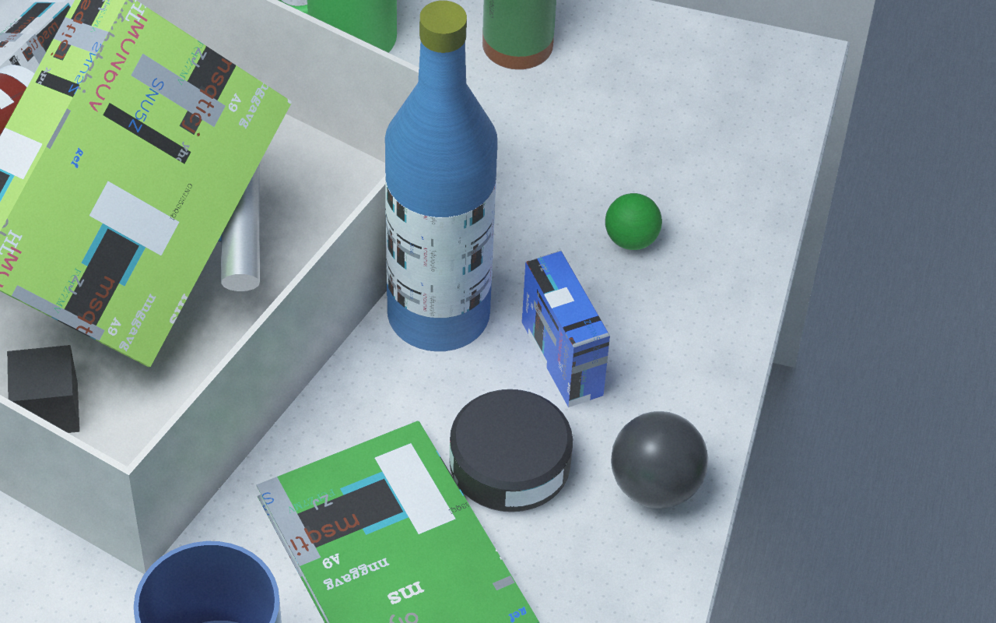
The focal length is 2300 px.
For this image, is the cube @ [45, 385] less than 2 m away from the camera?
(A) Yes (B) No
(A) Yes
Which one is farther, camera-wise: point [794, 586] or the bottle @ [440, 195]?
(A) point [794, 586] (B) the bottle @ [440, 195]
(A) point [794, 586]
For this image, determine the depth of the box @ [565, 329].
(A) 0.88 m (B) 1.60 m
(B) 1.60 m
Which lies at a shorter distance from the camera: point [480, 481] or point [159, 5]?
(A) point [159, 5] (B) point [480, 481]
(B) point [480, 481]
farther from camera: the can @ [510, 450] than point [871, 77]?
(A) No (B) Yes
(A) No
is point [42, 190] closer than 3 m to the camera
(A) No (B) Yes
(B) Yes
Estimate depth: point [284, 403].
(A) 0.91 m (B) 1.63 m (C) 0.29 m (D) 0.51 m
(B) 1.63 m
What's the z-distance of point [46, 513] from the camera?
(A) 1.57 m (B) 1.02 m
(A) 1.57 m
